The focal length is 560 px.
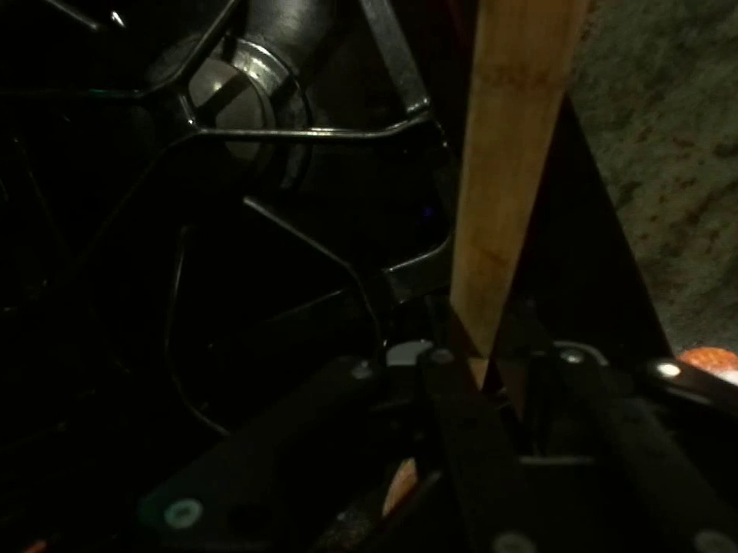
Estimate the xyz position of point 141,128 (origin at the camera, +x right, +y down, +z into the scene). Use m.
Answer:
(-0.124, -0.081, 0.308)

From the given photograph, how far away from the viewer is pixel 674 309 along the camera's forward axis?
0.297 m

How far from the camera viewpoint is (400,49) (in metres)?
0.273

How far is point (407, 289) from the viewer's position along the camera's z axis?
0.926 feet

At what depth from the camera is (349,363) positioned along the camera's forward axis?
12.6 cm

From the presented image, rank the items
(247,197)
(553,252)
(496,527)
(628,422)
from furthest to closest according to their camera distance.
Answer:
(553,252), (247,197), (628,422), (496,527)

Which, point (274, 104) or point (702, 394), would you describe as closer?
point (702, 394)

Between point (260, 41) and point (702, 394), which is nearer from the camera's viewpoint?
point (702, 394)

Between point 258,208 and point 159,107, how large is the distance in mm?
68

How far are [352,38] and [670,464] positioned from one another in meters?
0.268

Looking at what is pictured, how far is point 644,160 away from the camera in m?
0.291

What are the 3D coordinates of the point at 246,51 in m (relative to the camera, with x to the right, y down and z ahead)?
(-0.066, -0.121, 0.303)

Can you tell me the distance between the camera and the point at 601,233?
0.965 ft

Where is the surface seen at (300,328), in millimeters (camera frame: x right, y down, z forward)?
(-35, 27, 289)

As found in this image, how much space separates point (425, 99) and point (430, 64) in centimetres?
3.0

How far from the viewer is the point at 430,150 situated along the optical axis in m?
0.274

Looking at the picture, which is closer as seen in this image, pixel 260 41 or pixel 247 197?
pixel 247 197

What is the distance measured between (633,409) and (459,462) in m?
0.036

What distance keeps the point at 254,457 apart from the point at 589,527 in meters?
0.053

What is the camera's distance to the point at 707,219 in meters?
0.291

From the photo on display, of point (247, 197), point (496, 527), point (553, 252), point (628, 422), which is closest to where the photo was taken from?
point (496, 527)

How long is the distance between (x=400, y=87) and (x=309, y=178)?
71mm

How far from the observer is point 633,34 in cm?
28.5
